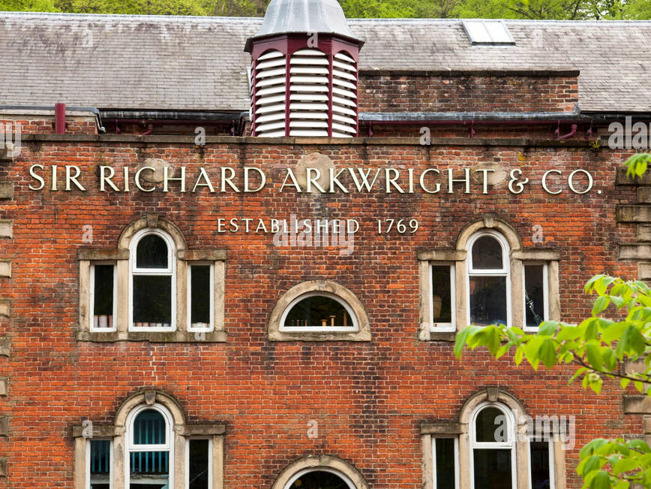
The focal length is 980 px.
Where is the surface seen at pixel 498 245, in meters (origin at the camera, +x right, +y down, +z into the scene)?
(2.75, 0.01, 15.69)

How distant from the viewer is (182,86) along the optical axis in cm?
2115

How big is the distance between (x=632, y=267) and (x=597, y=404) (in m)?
2.24

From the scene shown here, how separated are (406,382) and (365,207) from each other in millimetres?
2800

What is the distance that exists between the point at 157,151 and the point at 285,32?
3048mm

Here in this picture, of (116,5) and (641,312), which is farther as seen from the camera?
(116,5)

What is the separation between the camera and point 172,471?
14.7 m

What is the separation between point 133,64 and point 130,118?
251 centimetres

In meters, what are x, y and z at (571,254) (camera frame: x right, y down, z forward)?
(3.88, 0.16, 15.55)

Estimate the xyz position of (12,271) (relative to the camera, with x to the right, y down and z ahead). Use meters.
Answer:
(-4.75, 0.41, 14.87)

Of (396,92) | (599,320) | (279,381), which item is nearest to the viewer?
(599,320)

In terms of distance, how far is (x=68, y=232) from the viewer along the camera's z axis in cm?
1506

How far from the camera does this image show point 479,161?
617 inches

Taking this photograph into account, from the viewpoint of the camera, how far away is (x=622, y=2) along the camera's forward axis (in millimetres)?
42214

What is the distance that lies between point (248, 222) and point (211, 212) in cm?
60

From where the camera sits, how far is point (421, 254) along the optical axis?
15.4m

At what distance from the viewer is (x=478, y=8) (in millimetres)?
41093

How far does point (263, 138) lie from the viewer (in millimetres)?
15427

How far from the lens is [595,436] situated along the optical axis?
589 inches

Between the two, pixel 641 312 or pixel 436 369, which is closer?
pixel 641 312

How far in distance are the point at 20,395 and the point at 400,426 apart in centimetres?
573

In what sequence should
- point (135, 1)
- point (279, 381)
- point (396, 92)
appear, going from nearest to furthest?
point (279, 381) → point (396, 92) → point (135, 1)

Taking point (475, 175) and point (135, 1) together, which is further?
point (135, 1)
